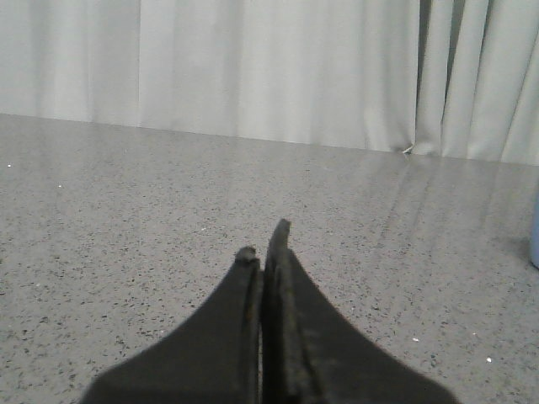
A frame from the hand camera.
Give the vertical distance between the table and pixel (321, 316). about 120 mm
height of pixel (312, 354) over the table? about 123 mm
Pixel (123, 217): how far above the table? about 0 mm
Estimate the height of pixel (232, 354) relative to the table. about 123 mm
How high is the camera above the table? about 169 mm
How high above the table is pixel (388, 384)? about 125 mm
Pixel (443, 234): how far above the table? about 0 mm
